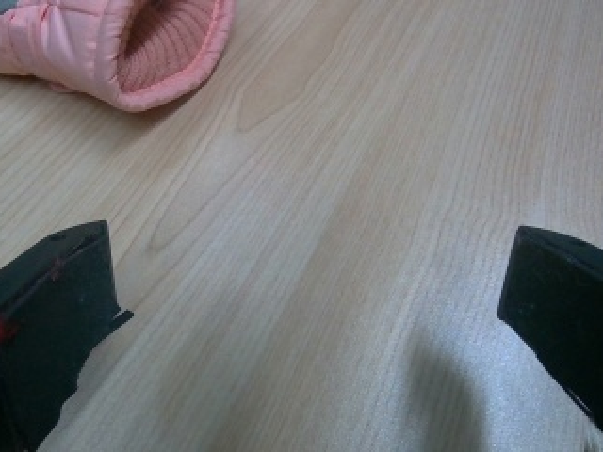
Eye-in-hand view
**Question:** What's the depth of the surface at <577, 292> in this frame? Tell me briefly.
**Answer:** The surface at <577, 292> is at a depth of 75 mm.

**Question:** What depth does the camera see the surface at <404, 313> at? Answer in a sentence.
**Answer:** From the lens, the surface at <404, 313> is about 120 mm away.

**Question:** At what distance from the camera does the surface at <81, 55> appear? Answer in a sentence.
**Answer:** The surface at <81, 55> lies at roughly 138 mm from the camera.

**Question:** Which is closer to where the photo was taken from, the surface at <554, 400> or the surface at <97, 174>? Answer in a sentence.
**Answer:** Comparing the surface at <554, 400> and the surface at <97, 174>, the smaller distance from the camera belongs to the surface at <554, 400>.

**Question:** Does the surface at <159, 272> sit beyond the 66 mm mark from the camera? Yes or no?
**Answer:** yes

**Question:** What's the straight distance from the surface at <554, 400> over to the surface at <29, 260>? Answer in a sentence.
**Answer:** Going straight from the surface at <554, 400> to the surface at <29, 260> covers 125 mm.

